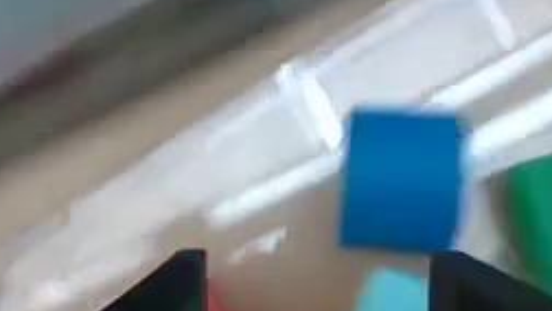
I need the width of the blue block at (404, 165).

3.0 cm

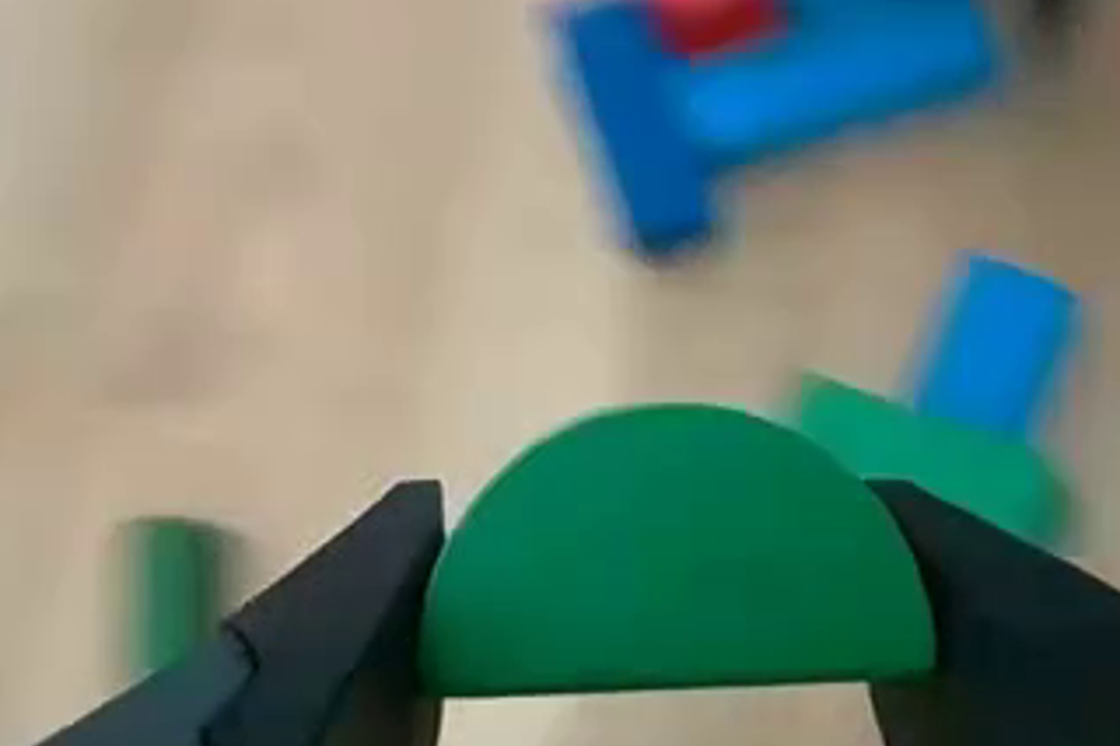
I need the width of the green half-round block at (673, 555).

2.1 cm

